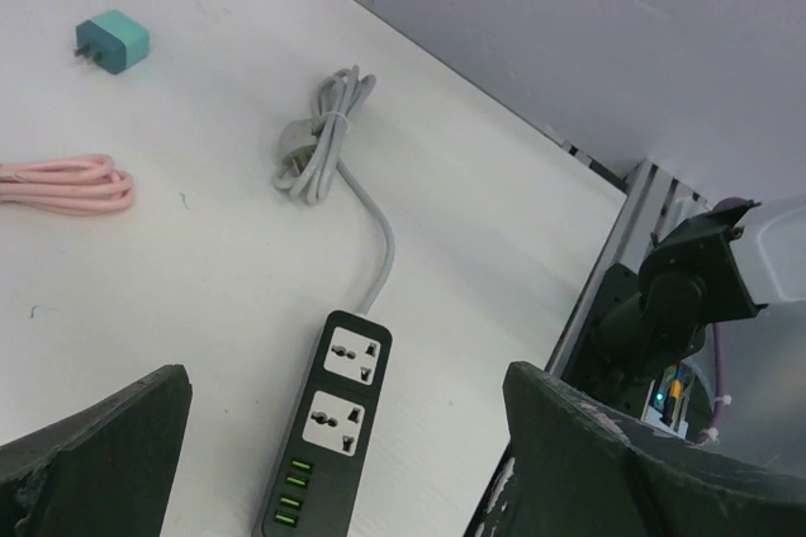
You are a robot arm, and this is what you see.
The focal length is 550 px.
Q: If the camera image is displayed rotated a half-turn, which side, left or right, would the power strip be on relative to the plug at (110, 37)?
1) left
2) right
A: 1)
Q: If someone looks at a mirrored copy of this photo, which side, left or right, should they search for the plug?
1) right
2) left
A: 1)
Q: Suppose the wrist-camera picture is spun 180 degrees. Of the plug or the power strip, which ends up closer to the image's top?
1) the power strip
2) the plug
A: 1)
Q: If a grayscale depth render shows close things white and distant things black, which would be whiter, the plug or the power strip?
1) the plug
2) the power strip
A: 2)
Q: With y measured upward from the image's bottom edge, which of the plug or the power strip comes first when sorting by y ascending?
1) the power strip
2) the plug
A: 1)
